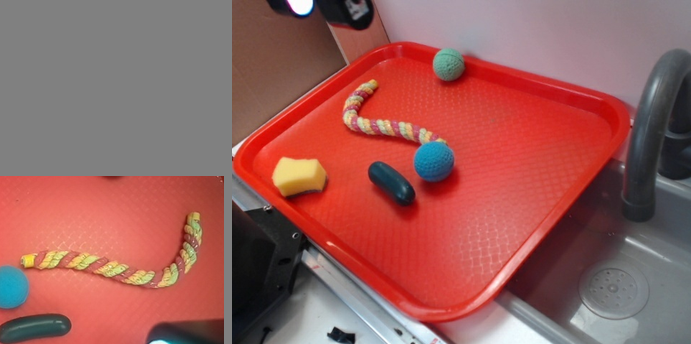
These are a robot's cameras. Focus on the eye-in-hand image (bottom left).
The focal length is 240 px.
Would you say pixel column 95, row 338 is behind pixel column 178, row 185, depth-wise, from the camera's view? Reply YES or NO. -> NO
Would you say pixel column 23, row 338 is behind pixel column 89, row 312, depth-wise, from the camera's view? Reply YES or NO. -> NO
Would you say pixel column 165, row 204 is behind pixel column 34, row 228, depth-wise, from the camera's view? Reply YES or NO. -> YES
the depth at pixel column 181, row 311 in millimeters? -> 295 millimeters.
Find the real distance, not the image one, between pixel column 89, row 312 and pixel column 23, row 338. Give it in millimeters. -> The distance is about 76 millimeters.
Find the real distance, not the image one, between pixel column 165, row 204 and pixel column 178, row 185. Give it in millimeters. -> I'd say 30 millimeters.
